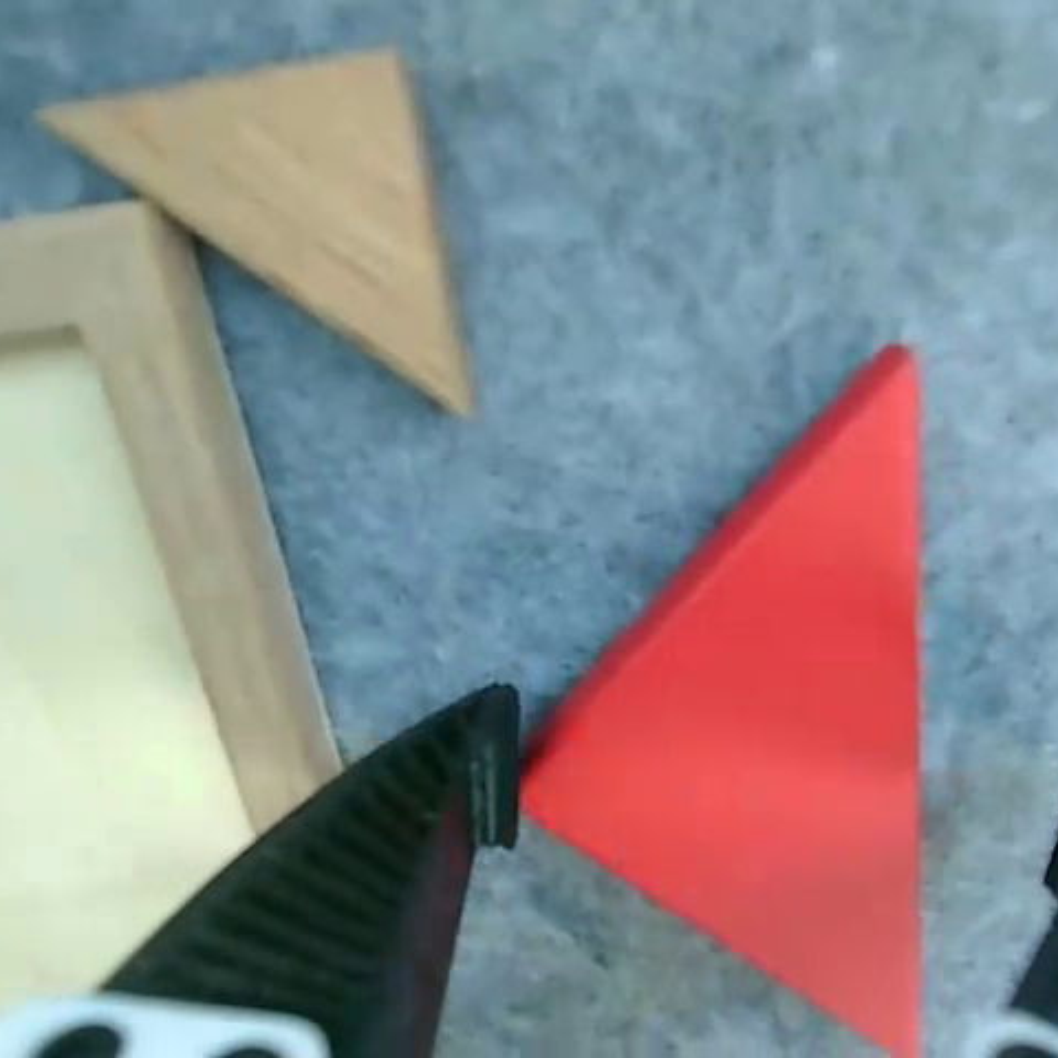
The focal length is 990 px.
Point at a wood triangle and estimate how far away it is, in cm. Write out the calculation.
Pixel: (303, 186)
Edge pixels: (248, 271), (398, 56)
Size in pixels = √((398 − 248)² + (271 − 56)²) = 262 px
Actual size ≈ 2.4 cm
Distance from the camera = focal length × actual size ÷ size in pixels = 990 × 2.4 ÷ 262 = 9.1 cm
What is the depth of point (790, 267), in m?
0.101
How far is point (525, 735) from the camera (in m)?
0.123
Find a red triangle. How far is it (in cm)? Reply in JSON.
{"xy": [776, 706], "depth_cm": 11.2}
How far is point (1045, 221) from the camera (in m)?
0.098
